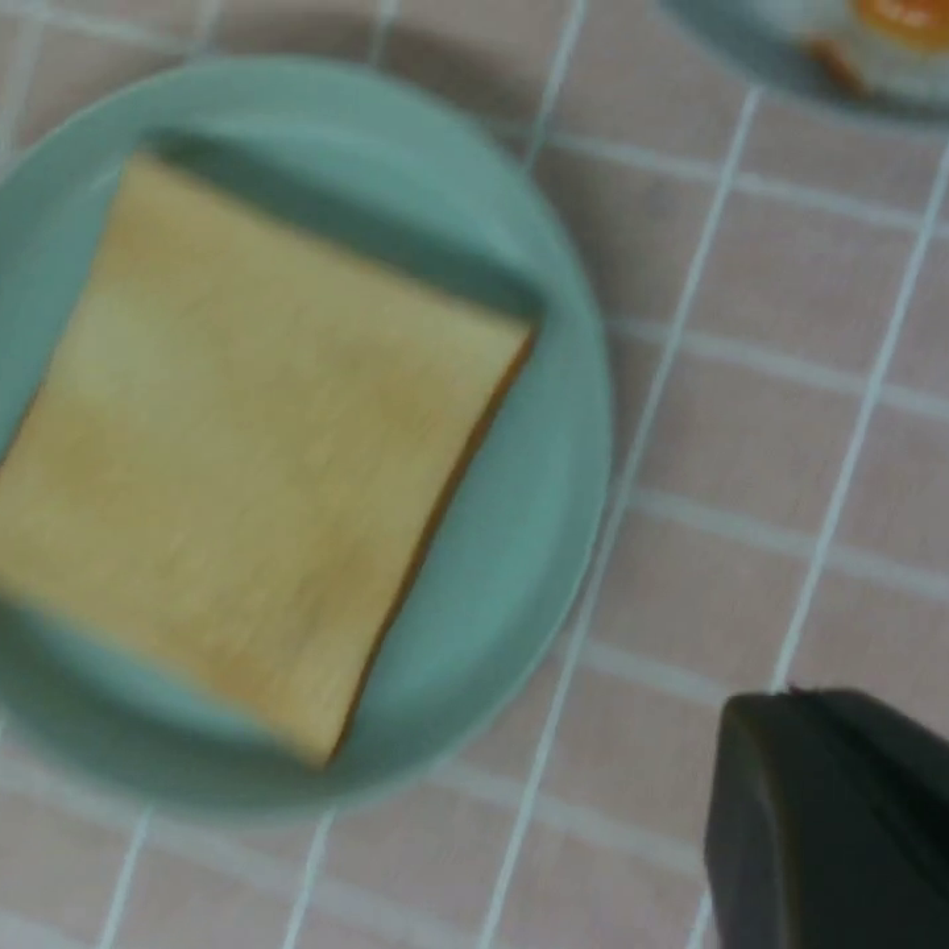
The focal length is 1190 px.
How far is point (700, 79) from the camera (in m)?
0.308
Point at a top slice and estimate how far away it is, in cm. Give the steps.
Pixel: (206, 516)
Edge pixels: (136, 654), (333, 246)
Size in the image = √((333 − 136)² + (654 − 246)²) = 453 px
True size ≈ 11.8 cm
Depth = focal length × true size ÷ size in the image = 1190 × 11.8 ÷ 453 = 31.0 cm
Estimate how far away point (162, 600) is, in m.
0.311
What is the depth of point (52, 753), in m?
0.316
